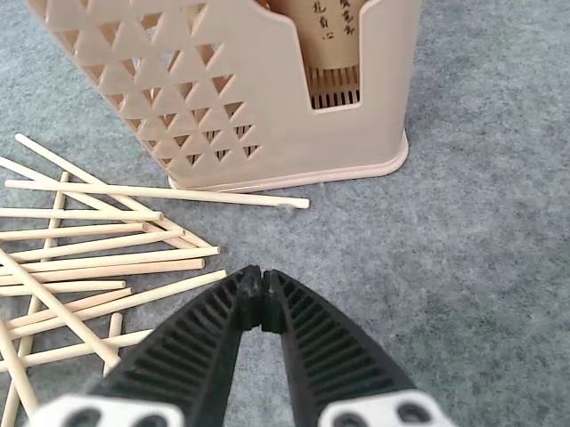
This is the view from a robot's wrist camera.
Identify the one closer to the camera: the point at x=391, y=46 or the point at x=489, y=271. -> The point at x=391, y=46
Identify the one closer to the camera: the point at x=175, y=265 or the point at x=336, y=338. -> The point at x=336, y=338
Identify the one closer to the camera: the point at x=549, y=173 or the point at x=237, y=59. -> The point at x=237, y=59
